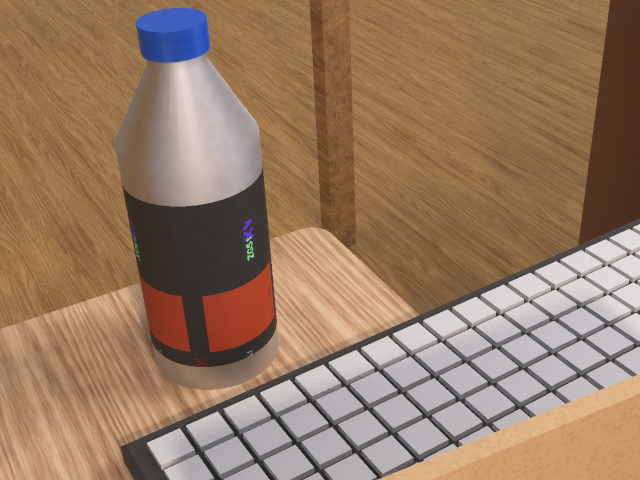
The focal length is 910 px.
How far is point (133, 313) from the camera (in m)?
0.511
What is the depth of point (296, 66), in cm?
285.3
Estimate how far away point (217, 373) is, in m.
0.450
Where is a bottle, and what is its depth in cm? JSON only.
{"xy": [197, 210], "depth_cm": 39.8}
